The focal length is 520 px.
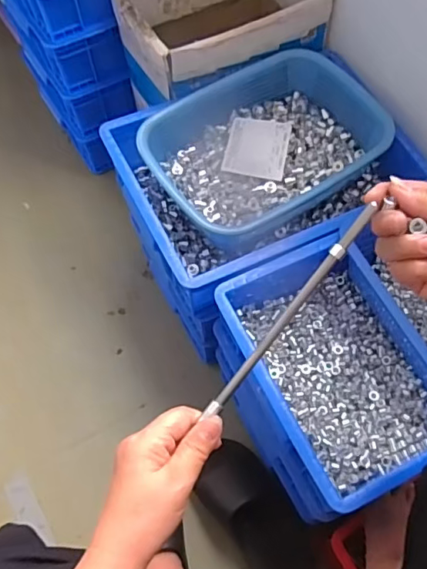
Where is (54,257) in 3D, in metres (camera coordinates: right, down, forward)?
(-0.314, -0.052, 1.063)

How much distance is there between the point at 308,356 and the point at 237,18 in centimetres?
70.2

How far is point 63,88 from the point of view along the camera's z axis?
0.965 meters

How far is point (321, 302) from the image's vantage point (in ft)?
2.418

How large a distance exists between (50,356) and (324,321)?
509 millimetres

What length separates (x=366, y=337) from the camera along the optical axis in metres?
0.707

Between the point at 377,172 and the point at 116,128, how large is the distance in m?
0.414

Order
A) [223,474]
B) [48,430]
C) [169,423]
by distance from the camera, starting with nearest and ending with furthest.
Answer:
[169,423], [223,474], [48,430]

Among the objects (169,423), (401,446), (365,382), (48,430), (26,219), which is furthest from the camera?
(26,219)

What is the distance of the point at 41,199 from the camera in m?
1.148

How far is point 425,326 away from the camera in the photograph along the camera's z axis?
0.677 metres

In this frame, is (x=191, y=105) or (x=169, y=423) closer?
(x=169, y=423)

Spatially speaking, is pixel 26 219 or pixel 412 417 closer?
pixel 412 417

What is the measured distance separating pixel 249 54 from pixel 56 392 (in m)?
0.644

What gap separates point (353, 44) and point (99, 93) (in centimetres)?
46.2

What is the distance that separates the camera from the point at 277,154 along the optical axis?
0.776 meters

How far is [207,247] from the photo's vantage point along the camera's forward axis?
762 mm

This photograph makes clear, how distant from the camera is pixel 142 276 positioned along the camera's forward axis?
3.417 feet

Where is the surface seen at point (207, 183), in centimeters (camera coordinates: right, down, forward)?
(-0.6, -14.9, 78.0)

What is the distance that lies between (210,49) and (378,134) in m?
0.278

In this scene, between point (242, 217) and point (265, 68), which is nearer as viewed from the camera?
point (242, 217)

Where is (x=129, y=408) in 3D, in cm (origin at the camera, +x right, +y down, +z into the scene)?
(-14.1, 21.6, 89.7)

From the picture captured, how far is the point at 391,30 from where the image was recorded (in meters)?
0.777
